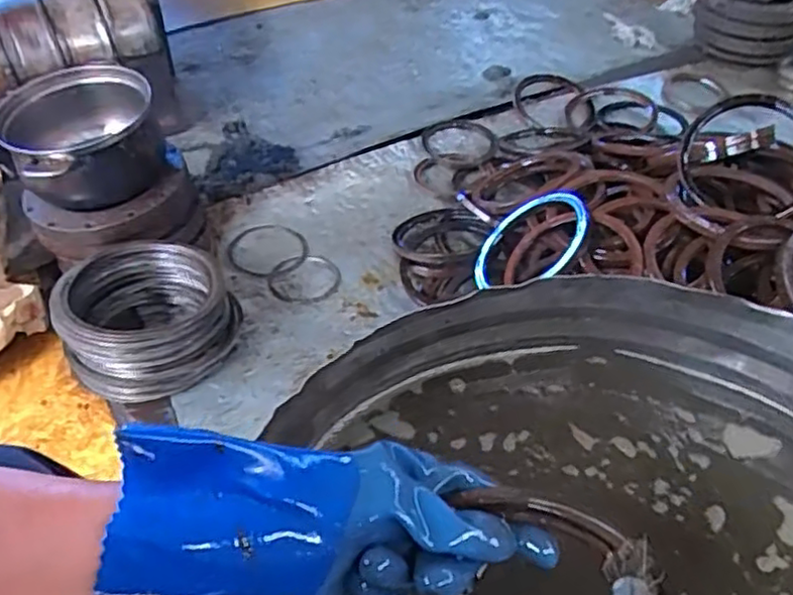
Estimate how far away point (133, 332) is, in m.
0.888
